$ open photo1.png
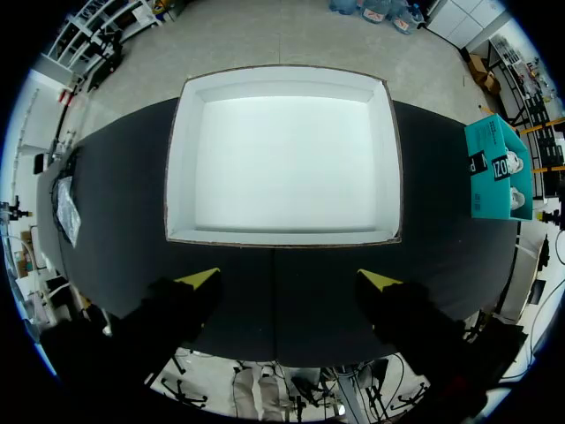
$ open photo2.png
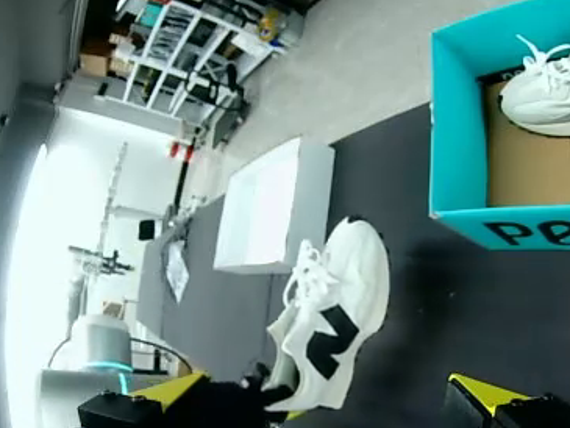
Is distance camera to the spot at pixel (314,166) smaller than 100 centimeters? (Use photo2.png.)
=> yes
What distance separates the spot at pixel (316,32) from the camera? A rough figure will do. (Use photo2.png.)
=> 289 centimeters
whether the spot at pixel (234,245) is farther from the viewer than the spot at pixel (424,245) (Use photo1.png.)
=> no
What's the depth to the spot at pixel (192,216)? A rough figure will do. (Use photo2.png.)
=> 164 centimeters
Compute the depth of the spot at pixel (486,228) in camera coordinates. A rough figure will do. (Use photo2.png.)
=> 31 centimeters
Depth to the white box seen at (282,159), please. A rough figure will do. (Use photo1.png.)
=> 35 centimeters
